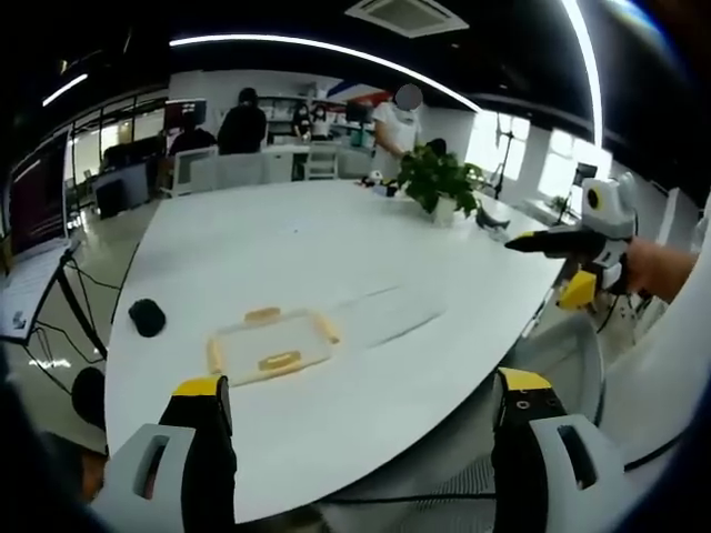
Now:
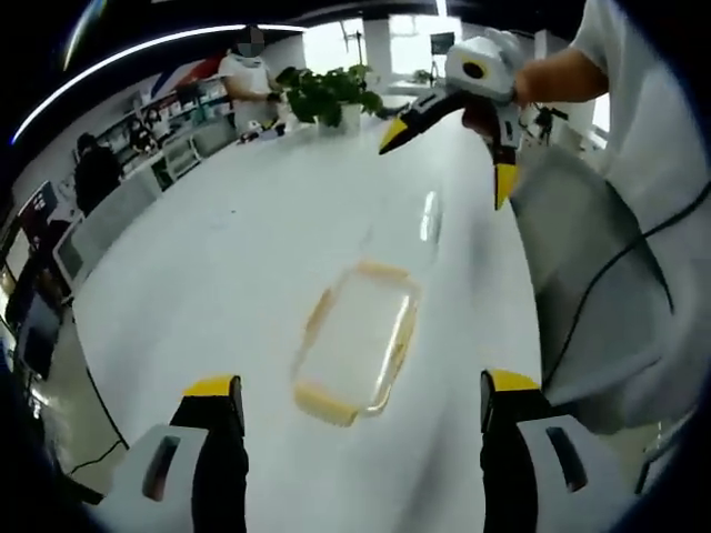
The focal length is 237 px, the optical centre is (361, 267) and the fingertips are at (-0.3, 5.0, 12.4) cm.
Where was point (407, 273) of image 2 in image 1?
[338, 341]
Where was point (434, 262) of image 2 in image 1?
[374, 347]
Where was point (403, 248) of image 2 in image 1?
[364, 326]
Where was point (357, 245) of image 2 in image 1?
[338, 303]
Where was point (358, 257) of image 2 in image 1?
[327, 310]
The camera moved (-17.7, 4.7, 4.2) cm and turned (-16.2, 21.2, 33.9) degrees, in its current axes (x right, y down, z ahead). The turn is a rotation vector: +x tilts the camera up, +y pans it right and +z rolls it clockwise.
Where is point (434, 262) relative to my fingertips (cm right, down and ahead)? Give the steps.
Same point in image 1: (374, 347)
Lens distortion: small
With the camera's turn undone = (374, 347) rotated by (16.2, -21.2, -33.9) degrees = (313, 286)
Disparity in x = 313 - 434 = -121 px
Pixels from centre = 313 - 361 = -48 px
Depth = (focal length · move right - pixels from centre · move ahead) / disparity = (237 · (-17.7) - (-48) · 4.2) / (-121) = (-4194.9 - (-201.6)) / (-121) = -3993.3 / (-121) = 33.0 cm
Right of the camera ≈ 10.6 cm
Down from the camera ≈ -0.7 cm
From the fingertips = (right, down, depth) - fingertips = (10.6, -0.7, 33.0) - (-0.3, 5.0, 12.4) = (10.9, -5.7, 20.6) cm
Would closing now pinch that exact spot? no
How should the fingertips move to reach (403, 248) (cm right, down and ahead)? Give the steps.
Same point in image 1: (364, 326)
Lens distortion: small
With the camera's turn undone = (364, 326) rotated by (16.2, -21.2, -33.9) degrees = (293, 276)
Disparity in x = 293 - 403 = -110 px
Pixels from centre = 293 - 361 = -68 px
Depth = (focal length · move right - pixels from centre · move ahead) / disparity = (237 · (-17.7) - (-68) · 4.2) / (-110) = (-4194.9 - (-285.6)) / (-110) = -3909.3 / (-110) = 35.5 cm
Right of the camera = (x - centre x) · depth / focal length = (403 - 361) · 35.5 / 237 = 6.3 cm
Down from the camera = (y - centre y) · depth / focal length = (248 - 267) · 35.5 / 237 = -2.8 cm
From the fingertips = (right, down, depth) - fingertips = (6.3, -2.8, 35.5) - (-0.3, 5.0, 12.4) = (6.6, -7.8, 23.1) cm
Would closing now pinch that exact spot? no
